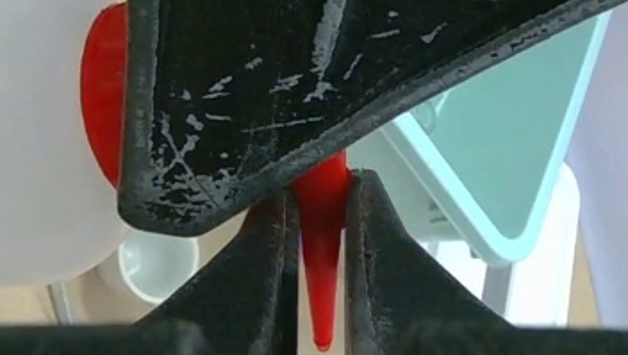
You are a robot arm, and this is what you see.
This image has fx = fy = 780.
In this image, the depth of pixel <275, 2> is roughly 8.9 centimetres.
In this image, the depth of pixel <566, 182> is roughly 70.3 centimetres.
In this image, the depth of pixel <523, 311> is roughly 61.8 centimetres.
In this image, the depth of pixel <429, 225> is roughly 40.0 centimetres.
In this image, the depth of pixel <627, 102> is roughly 71.8 centimetres.
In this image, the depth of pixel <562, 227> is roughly 68.1 centimetres.
